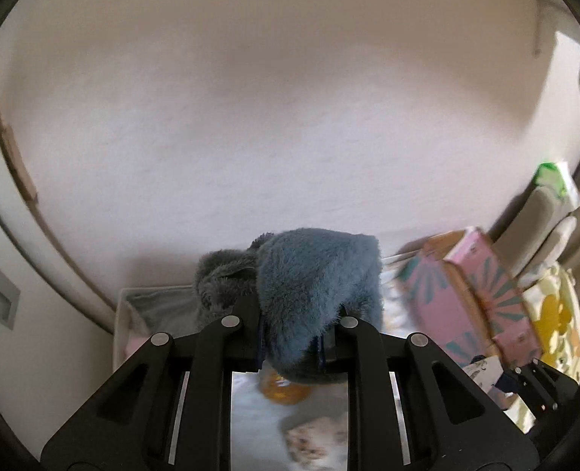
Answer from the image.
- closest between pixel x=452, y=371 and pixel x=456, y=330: pixel x=452, y=371
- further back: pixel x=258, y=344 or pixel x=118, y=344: pixel x=118, y=344
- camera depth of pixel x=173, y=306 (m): 0.288
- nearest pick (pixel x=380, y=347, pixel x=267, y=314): pixel x=380, y=347
